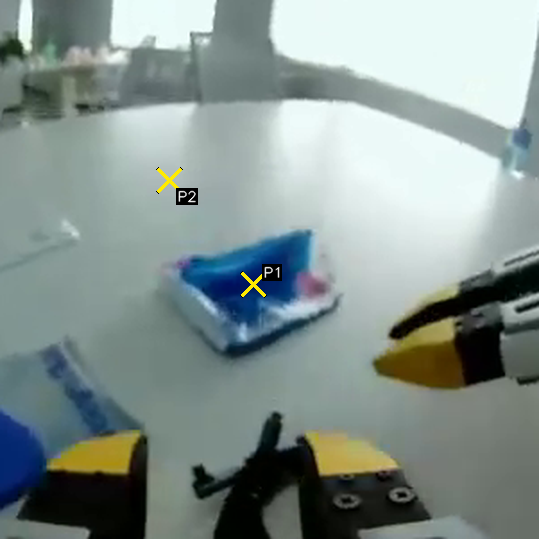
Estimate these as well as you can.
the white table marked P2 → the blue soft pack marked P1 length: 28.7 cm
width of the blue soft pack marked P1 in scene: 7.7 cm
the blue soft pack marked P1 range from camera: 30.4 cm
